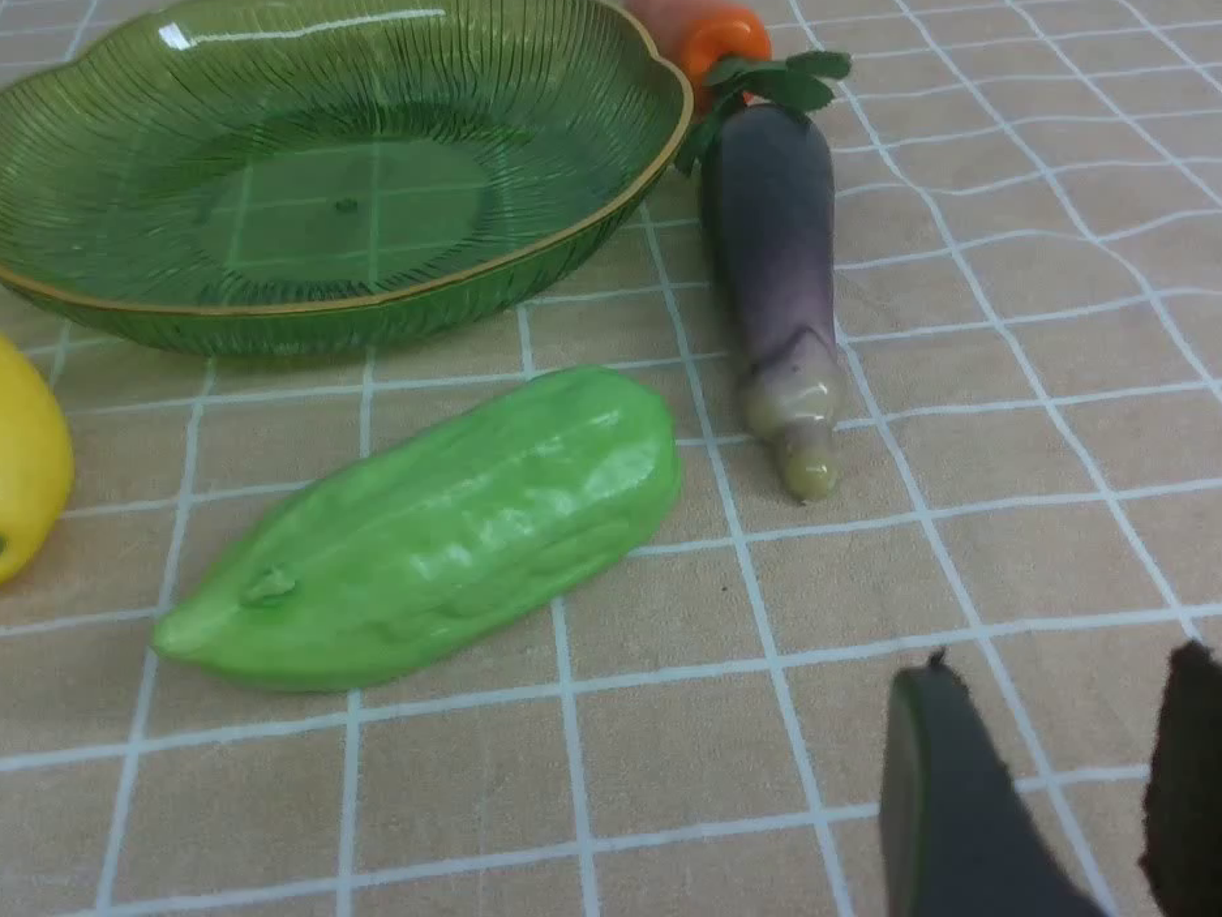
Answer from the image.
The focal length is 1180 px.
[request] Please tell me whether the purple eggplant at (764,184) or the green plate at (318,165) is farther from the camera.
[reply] My answer is the green plate.
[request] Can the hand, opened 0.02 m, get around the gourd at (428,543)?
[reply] no
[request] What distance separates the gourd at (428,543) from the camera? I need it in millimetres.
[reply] It's roughly 252 mm from the lens.
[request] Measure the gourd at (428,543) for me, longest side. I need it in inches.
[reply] I'd say 4.7 in.
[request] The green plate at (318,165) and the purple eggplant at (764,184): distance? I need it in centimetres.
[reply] Roughly 19.1 cm in a straight line.
